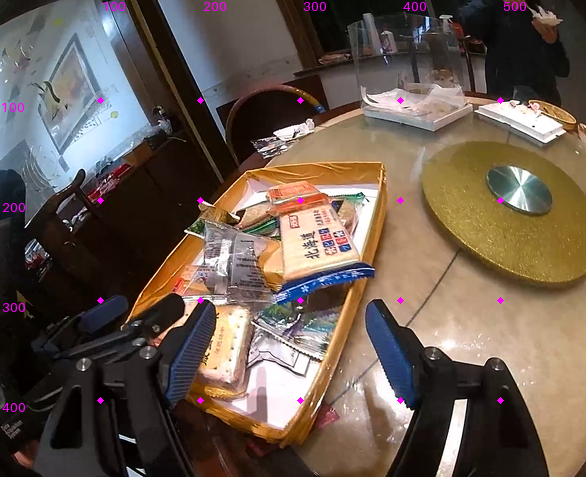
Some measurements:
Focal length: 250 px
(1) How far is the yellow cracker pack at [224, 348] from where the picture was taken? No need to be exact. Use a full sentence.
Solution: Judging by eye, the yellow cracker pack at [224, 348] is 17 cm from the camera.
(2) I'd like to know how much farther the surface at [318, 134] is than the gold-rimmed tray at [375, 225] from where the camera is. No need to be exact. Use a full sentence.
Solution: The surface at [318, 134] is farther from the camera than the gold-rimmed tray at [375, 225] by 37 cm.
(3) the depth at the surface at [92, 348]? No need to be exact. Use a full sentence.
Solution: From the lens, the surface at [92, 348] is about 9 cm away.
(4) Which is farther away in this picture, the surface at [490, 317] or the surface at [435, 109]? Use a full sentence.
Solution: In terms of distance to the camera, between the surface at [490, 317] and the surface at [435, 109] the larger belongs to the surface at [435, 109].
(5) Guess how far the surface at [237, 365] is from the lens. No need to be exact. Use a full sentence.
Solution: The surface at [237, 365] has a depth from the camera of 16 cm.
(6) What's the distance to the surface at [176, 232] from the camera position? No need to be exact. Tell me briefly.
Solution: The surface at [176, 232] sits 116 cm from the camera.
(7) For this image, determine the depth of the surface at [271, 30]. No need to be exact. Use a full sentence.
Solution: The distance between the lens and the surface at [271, 30] is 112 cm.
